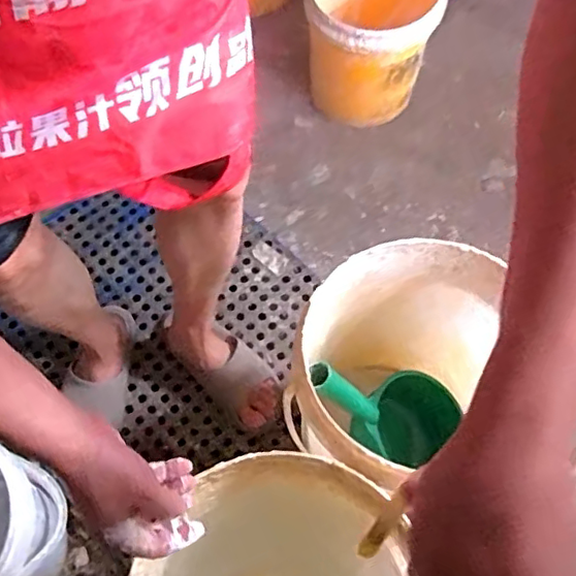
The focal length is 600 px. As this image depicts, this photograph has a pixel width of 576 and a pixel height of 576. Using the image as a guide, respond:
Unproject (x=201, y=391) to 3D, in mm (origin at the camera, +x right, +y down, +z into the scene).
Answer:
(-154, 186, 1040)

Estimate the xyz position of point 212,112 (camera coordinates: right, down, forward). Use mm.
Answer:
(-75, -168, 603)

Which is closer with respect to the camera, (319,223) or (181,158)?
(181,158)

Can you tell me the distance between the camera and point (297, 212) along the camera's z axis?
4.180ft

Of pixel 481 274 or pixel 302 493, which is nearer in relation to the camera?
pixel 302 493

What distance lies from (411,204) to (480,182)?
0.501 feet

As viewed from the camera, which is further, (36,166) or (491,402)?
(36,166)

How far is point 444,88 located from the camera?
1.576 m

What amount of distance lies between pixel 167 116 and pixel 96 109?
66mm

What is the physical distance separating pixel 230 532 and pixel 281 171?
894mm

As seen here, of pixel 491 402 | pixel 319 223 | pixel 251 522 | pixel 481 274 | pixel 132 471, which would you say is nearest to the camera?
pixel 491 402

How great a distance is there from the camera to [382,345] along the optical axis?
1.047 m

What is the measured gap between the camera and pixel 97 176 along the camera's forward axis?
0.575 meters

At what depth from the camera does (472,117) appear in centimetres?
147.9

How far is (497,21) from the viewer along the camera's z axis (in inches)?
62.10

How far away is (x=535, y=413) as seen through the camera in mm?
235

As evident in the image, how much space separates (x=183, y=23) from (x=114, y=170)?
143 millimetres

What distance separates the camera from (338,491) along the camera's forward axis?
0.677 metres

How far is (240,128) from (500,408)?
46.2 cm

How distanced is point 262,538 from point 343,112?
1003 millimetres

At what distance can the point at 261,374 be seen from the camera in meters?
1.044

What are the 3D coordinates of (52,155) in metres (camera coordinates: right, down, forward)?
(-0.210, -0.115, 0.538)

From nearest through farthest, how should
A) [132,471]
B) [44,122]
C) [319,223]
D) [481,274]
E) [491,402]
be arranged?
[491,402] < [132,471] < [44,122] < [481,274] < [319,223]
